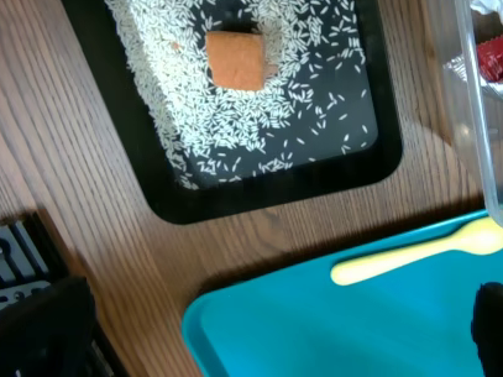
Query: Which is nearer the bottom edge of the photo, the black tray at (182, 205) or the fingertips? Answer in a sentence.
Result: The fingertips are nearer the bottom of the photo than the black tray at (182, 205).
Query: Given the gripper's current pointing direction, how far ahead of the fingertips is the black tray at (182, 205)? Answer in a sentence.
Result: I'd say 19.5 centimetres.
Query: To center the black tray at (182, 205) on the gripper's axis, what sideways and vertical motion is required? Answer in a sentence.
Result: Move 8.0 centimetres left and 10.2 centimetres down.
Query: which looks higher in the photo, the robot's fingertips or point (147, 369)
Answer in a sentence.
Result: The robot's fingertips are higher in the photo.
